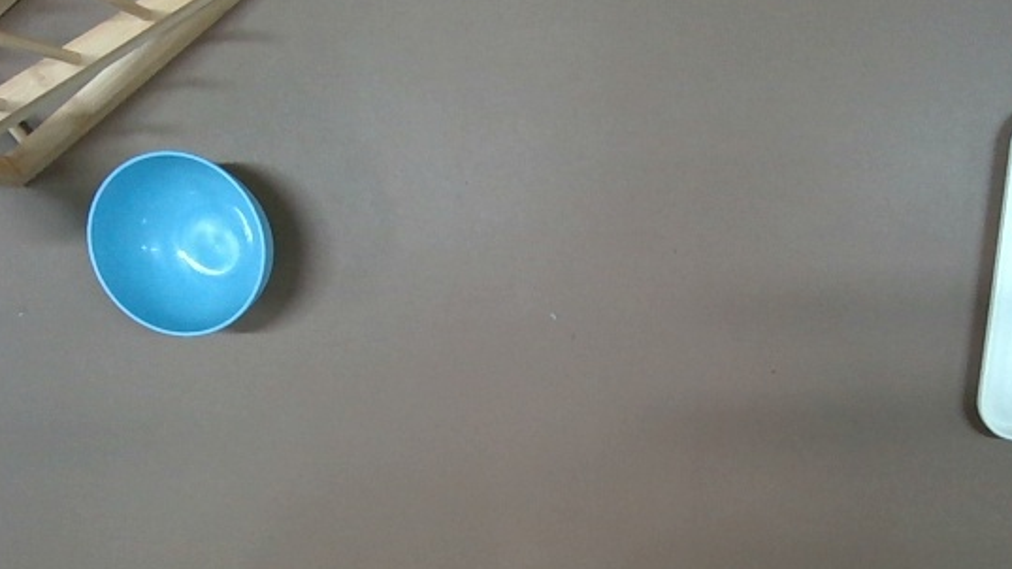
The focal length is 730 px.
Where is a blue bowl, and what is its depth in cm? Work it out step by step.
Location: (178, 230)
Opposite edges: (117, 303), (238, 182)
Size in pixels = √((238 - 117)² + (303 - 182)²) = 171 px
Physical size ≈ 13.3 cm
Distance from the camera = focal length · physical size / size in pixels = 730 · 13.3 / 171 = 56.8 cm
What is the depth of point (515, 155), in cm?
57.0
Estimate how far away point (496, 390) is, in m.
0.60
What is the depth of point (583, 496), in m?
0.62
